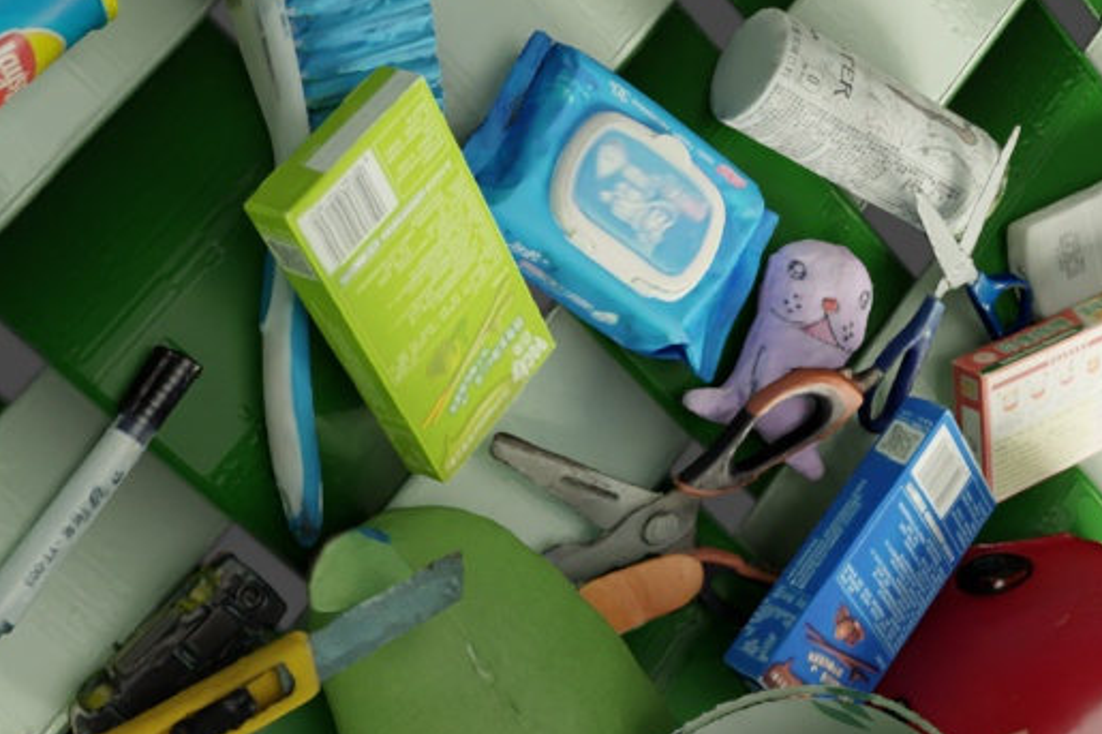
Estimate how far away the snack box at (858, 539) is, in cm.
92.4
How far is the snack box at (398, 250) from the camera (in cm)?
78.8
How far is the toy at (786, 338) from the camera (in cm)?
92.8
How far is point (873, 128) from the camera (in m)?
0.909
